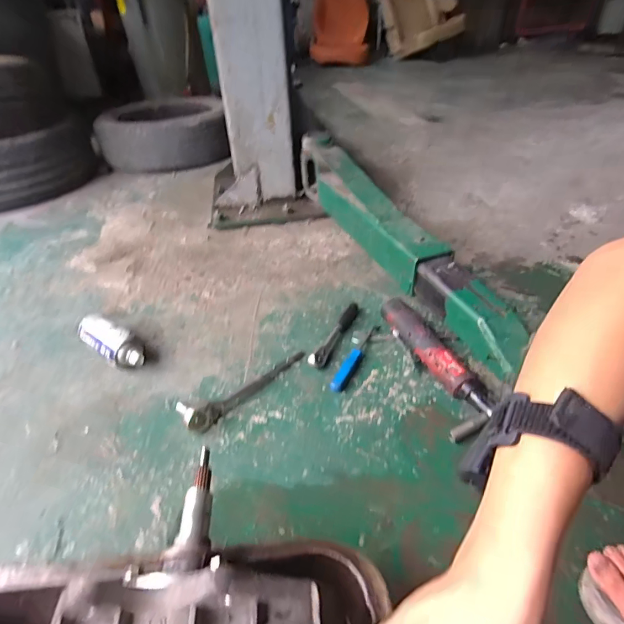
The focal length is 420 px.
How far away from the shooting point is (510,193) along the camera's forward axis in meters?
1.339

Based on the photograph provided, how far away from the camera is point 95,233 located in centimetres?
125.1

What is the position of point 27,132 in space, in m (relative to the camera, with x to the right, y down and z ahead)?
(-0.924, -0.585, 1.381)

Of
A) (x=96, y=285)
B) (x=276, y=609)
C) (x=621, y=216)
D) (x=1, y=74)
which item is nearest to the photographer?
(x=276, y=609)

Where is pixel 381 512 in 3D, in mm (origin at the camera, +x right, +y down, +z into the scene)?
(89, 258, 547)

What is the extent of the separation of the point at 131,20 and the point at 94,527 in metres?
2.284

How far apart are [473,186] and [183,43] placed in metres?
1.690

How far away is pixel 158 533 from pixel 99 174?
1540mm

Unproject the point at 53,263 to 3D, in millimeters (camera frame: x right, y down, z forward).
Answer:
(-708, -134, 1161)

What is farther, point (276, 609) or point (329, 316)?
point (329, 316)

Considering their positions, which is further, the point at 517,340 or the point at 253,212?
the point at 253,212

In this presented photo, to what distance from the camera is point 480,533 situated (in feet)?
0.769

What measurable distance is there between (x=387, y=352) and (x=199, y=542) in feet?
1.598

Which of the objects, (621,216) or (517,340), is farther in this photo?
(621,216)

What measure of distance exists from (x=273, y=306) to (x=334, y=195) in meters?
0.364

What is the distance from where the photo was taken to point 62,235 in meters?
1.263

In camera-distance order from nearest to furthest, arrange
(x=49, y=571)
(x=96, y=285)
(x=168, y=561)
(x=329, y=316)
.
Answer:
(x=168, y=561), (x=49, y=571), (x=329, y=316), (x=96, y=285)

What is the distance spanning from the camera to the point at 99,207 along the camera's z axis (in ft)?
4.758

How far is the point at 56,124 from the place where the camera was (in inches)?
58.73

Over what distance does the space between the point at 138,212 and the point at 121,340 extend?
0.737 m

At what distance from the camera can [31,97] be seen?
1402 millimetres

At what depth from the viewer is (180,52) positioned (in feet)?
6.925

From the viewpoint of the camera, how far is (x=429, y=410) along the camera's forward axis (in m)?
0.674
